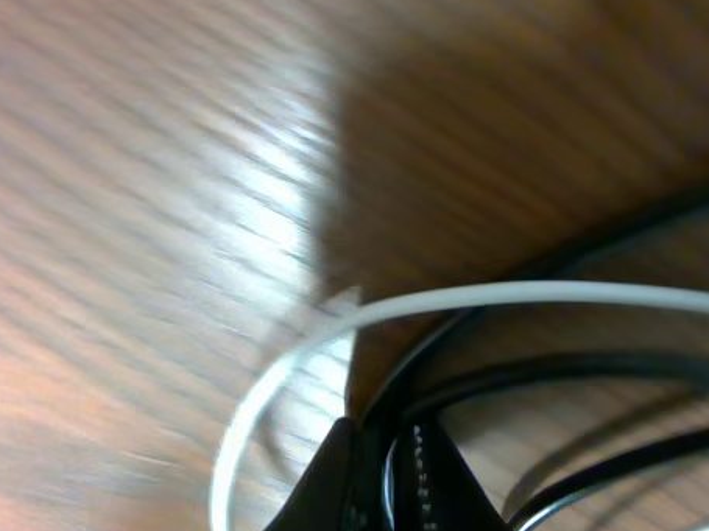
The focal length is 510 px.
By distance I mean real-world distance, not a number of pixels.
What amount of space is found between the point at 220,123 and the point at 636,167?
60mm

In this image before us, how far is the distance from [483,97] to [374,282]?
0.03 m

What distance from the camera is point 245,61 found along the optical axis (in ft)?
0.24

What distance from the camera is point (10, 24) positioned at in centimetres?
7.6

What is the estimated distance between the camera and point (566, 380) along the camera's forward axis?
0.09m

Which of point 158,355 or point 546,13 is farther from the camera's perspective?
point 158,355

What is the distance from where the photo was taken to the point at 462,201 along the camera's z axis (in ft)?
0.25

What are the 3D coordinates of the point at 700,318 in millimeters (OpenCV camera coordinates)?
(54, 8, 75)

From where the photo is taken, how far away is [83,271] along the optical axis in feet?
0.31

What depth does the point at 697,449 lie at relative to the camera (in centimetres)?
8.6

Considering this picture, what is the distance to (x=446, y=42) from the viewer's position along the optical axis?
6.6cm

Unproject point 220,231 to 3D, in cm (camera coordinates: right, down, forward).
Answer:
(-2.2, -0.6, 8.5)

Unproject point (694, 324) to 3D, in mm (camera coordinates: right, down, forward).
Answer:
(54, 9, 76)

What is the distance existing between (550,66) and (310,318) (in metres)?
0.06

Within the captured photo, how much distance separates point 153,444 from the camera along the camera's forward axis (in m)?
0.11

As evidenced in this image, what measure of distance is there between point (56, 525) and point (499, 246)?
13.1 cm

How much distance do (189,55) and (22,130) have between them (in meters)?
0.03

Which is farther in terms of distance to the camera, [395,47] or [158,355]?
[158,355]

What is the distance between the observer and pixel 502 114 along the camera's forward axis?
0.225 ft

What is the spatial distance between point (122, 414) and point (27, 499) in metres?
0.04
